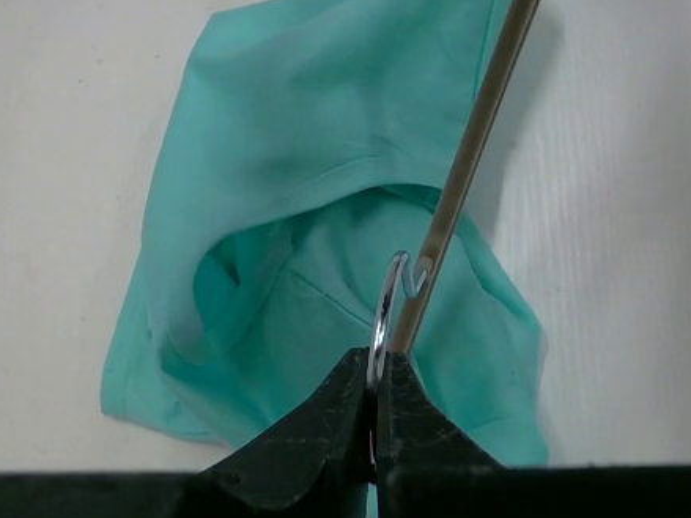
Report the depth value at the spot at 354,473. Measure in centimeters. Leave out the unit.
10.4
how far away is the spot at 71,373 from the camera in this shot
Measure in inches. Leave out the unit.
15.5
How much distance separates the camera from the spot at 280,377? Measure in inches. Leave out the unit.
11.7
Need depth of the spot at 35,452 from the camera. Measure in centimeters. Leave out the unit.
38.7
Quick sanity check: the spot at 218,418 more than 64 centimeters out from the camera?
no
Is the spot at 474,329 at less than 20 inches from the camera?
yes
